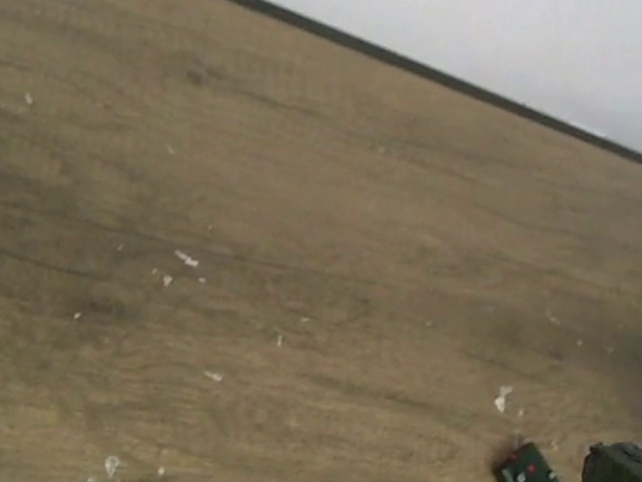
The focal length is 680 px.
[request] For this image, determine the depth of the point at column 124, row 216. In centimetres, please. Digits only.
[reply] 38.3
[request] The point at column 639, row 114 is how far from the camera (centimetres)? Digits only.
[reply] 72.0
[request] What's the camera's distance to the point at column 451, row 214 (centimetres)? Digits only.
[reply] 53.5
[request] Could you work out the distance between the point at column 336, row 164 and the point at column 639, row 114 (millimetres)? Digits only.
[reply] 393
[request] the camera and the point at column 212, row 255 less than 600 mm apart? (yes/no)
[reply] Yes.
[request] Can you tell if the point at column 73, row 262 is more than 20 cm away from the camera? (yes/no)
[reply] Yes.
